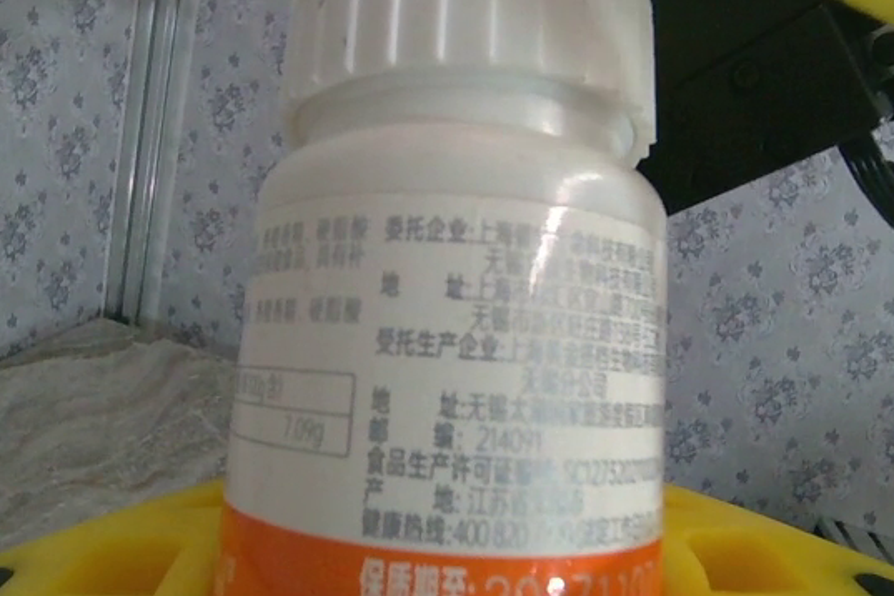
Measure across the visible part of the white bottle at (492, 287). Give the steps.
True span ≈ 4.1 cm
Edge pixels: (250, 283), (667, 290)
Span in the image = √((667 − 250)² + (290 − 283)²) = 417 px
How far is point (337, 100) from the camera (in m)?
0.06
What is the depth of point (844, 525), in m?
0.60
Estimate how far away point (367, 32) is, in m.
0.06
